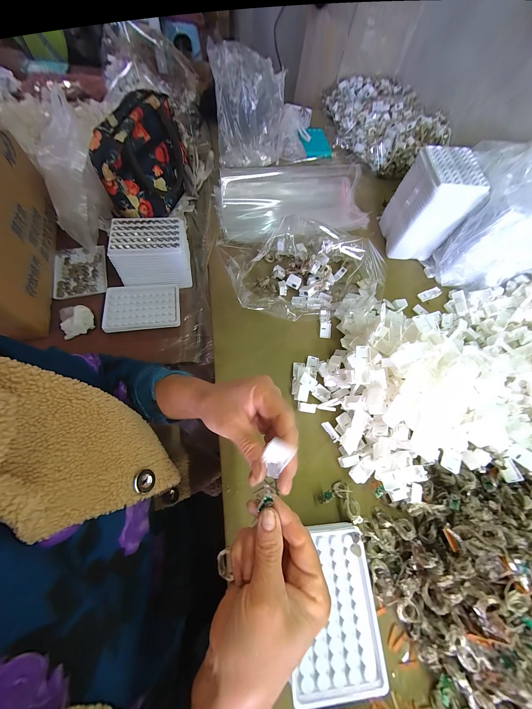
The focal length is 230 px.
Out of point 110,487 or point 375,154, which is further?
point 375,154

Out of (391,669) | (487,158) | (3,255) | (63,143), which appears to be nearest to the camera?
(391,669)

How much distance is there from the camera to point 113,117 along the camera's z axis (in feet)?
1.31

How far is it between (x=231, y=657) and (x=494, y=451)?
0.37m

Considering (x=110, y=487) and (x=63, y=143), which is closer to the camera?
(x=110, y=487)

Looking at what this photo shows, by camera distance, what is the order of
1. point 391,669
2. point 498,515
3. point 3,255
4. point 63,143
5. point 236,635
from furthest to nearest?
point 63,143, point 3,255, point 498,515, point 391,669, point 236,635

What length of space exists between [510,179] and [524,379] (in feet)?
1.09

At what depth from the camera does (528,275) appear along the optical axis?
1.447ft

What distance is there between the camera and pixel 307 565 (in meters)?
0.18

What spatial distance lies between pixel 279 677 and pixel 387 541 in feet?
0.68

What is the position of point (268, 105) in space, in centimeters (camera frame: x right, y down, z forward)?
(0.5, -60.7, 56.6)

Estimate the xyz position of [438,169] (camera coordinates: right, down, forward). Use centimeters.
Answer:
(30.5, -32.8, 41.1)

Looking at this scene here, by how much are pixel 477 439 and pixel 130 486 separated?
1.401 feet

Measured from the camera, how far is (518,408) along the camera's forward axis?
375 millimetres

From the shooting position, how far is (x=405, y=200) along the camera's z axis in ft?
1.55

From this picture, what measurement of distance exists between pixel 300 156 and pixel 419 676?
3.238ft

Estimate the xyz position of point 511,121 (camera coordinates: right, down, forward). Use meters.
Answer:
(0.555, -0.527, 0.526)

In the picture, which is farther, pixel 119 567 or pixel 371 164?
pixel 371 164

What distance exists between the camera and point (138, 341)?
0.43 meters

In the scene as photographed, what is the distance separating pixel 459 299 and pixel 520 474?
32.2 cm

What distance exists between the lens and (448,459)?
0.29 meters

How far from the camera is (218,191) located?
53.9 cm

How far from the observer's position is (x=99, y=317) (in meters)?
0.43
